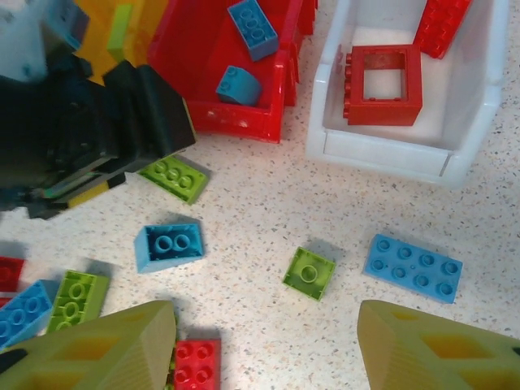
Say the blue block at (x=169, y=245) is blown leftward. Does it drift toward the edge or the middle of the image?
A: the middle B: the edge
B
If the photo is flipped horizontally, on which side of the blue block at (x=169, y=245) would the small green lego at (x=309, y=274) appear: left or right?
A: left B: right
A
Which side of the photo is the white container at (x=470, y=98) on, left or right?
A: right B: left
A
